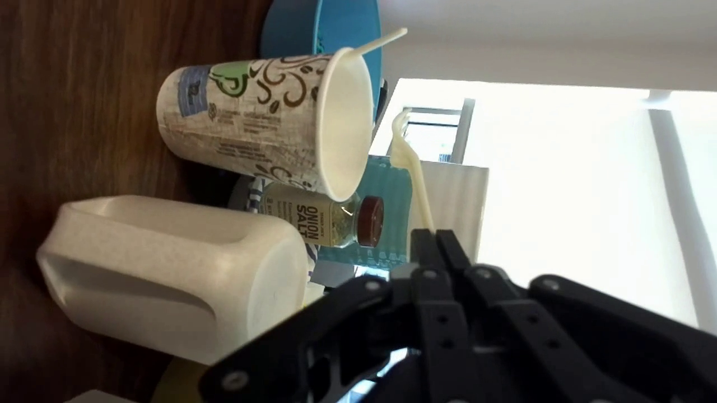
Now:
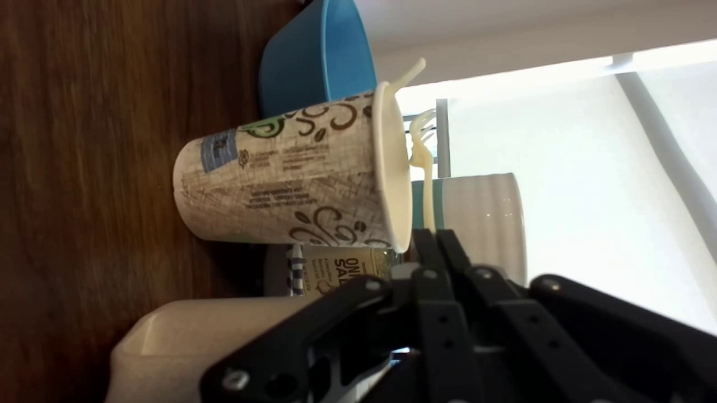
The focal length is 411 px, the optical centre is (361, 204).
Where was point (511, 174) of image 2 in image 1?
[486, 169]
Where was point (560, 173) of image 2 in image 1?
[567, 194]
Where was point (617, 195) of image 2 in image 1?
[617, 226]
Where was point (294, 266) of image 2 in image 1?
[252, 196]
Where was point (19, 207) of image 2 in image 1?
[10, 73]
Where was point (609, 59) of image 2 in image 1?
[646, 93]
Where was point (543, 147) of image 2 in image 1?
[557, 165]
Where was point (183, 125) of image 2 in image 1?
[175, 48]
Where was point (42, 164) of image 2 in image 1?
[36, 44]
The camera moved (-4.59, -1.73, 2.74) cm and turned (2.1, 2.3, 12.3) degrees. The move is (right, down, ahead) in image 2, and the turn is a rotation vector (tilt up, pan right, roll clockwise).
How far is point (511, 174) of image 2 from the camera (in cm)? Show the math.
In image 1: (486, 169)
Lens distortion: small
Corrected for the turn = (486, 169) rotated by (-2.1, -2.3, -12.3) degrees = (459, 161)
Disparity in x = 459 - 511 = -52 px
Pixels from centre = 459 - 361 = 98 px
Depth = (focal length * move right - pixels from centre * move ahead) / disparity = (411 * (-4.59) - 98 * 2.74) / (-52) = (-1886.49 - 268.52) / (-52) = -2155.01 / (-52) = 41.4 cm
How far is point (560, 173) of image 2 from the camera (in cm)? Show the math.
In image 1: (567, 194)
Lens distortion: small
Corrected for the turn = (567, 194) rotated by (-2.1, -2.3, -12.3) degrees = (541, 168)
Disparity in x = 541 - 560 = -19 px
Pixels from centre = 541 - 361 = 180 px
Depth = (focal length * move right - pixels from centre * move ahead) / disparity = (411 * (-4.59) - 180 * 2.74) / (-19) = (-1886.49 - 493.2) / (-19) = -2379.69 / (-19) = 125.2 cm
